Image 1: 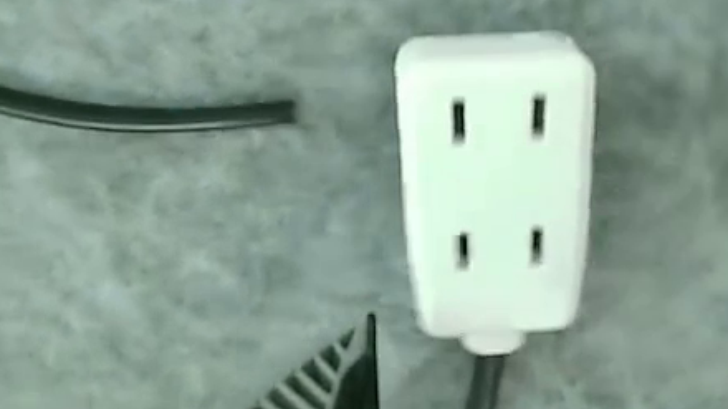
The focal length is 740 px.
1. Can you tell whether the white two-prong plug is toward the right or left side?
right
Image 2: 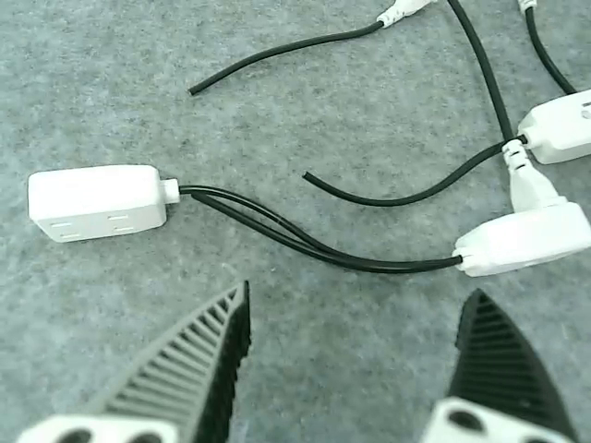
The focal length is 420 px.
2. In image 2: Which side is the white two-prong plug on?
right
